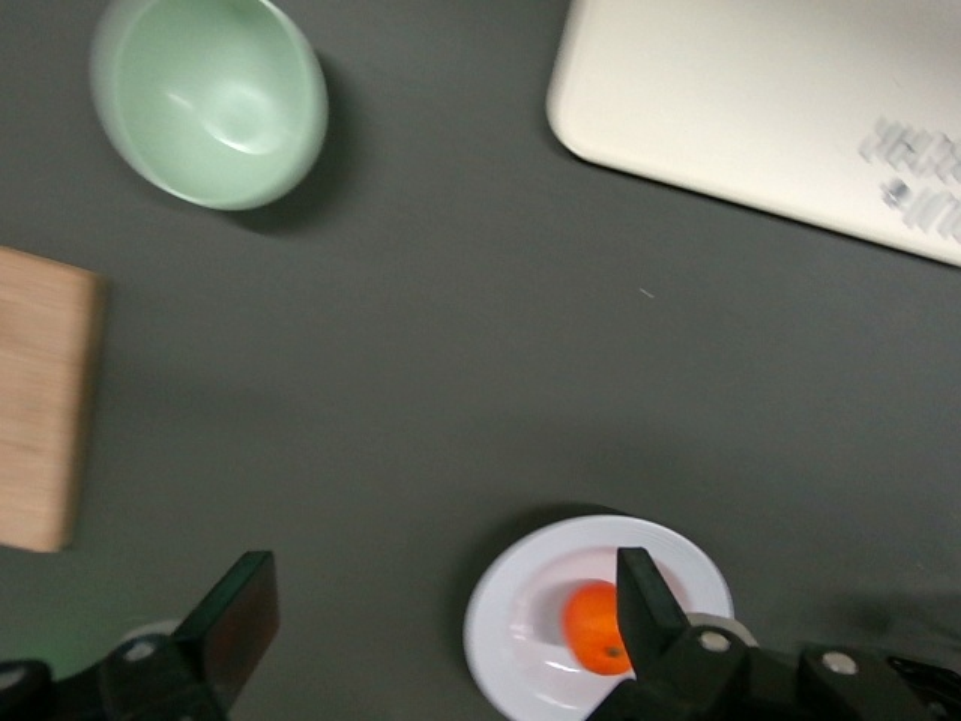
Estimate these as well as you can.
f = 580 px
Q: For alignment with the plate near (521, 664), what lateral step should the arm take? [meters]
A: 0.041 m right
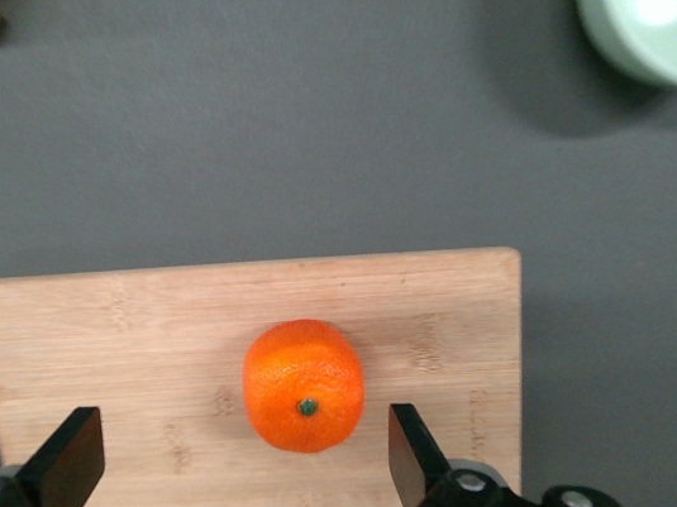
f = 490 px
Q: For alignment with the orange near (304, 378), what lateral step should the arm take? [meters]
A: 0.023 m right
